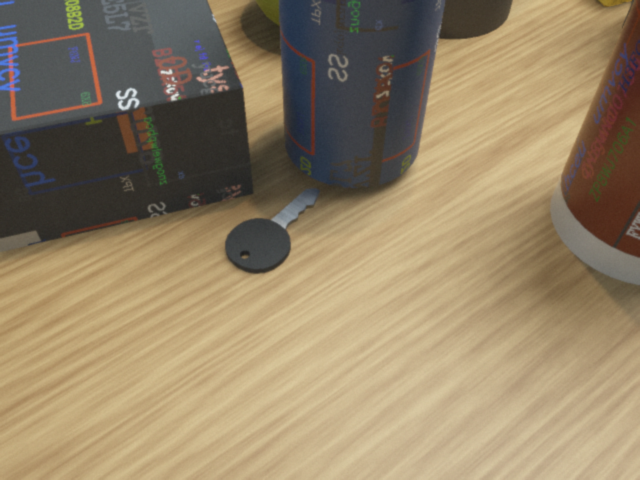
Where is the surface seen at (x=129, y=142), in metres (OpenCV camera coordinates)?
(-0.069, -0.036, 0.236)

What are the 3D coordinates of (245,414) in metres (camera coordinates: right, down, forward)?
(-0.025, 0.058, 0.215)

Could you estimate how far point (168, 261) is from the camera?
0.26 metres

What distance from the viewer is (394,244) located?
26.2 centimetres

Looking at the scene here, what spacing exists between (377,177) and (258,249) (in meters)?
0.06

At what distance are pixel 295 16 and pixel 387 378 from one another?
0.13 metres

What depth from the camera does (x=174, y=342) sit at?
0.761 feet

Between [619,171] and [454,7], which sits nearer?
[619,171]

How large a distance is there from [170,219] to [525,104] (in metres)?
0.18

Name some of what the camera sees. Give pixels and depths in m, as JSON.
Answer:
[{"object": "key", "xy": [266, 237], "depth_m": 0.259}]

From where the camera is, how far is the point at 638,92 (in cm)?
20.4

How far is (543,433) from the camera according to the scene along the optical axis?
0.696 ft

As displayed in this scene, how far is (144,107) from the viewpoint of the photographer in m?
0.23

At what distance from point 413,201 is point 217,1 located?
0.18m

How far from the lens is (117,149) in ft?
0.78

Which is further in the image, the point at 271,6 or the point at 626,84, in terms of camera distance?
the point at 271,6

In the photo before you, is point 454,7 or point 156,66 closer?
point 156,66

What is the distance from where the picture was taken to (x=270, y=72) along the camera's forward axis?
0.33 metres
